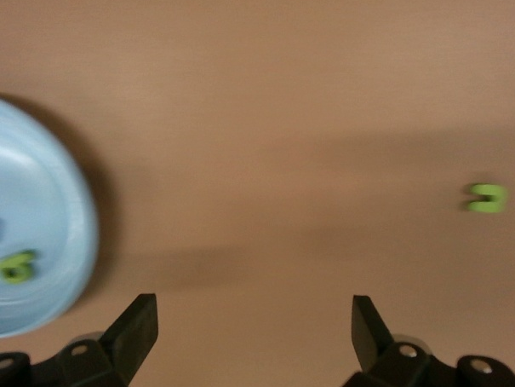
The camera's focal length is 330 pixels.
Suppose a half-photo thumbnail must exclude the part of the sky blue plate located at (35, 202). Which half, right or left, should it show?
Answer:
right
Turned upside down by a half turn, would the image show the sky blue plate located at (35, 202) in its left half?
Answer:
no
